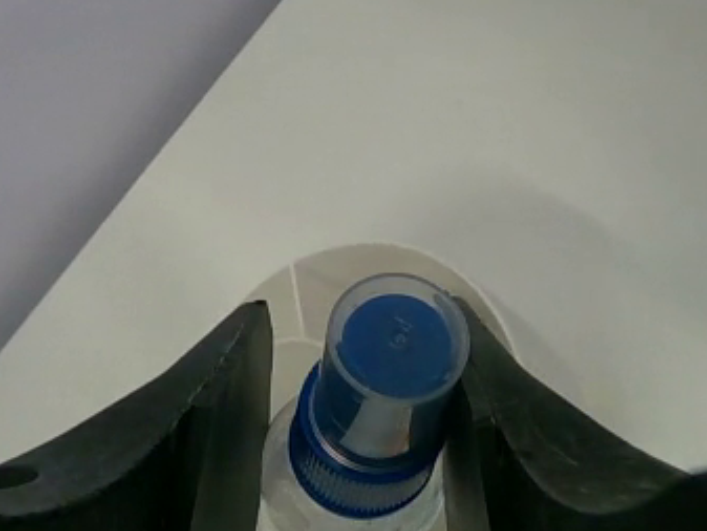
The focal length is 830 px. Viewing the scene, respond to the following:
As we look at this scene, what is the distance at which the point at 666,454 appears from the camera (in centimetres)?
30.4

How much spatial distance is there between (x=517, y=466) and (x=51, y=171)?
0.50m

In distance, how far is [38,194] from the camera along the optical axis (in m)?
0.54

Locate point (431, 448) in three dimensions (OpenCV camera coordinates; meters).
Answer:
(0.012, 0.027, 0.124)

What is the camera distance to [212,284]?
471 mm

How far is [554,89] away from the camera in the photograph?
0.39m

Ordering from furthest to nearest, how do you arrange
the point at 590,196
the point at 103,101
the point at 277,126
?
the point at 103,101 > the point at 277,126 > the point at 590,196

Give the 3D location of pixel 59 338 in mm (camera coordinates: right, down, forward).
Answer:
(-184, 45, 529)

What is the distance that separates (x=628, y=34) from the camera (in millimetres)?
378

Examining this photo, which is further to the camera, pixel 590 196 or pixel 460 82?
pixel 460 82

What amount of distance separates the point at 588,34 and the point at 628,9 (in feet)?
0.07

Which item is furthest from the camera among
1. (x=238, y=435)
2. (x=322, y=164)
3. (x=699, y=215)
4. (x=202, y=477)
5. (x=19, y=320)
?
(x=19, y=320)

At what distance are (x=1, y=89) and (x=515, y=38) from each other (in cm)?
29.6

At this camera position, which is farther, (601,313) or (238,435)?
(601,313)

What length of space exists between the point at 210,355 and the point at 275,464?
3.4cm

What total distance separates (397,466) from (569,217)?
0.26 meters

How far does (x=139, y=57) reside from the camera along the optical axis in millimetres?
517

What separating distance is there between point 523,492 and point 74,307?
50.1 cm

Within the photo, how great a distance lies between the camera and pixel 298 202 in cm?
45.5

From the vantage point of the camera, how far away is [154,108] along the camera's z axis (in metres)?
0.54

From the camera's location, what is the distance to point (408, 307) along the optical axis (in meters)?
0.12

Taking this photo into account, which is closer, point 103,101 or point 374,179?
point 374,179

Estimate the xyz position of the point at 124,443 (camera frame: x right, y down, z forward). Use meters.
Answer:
(-0.023, 0.018, 0.086)
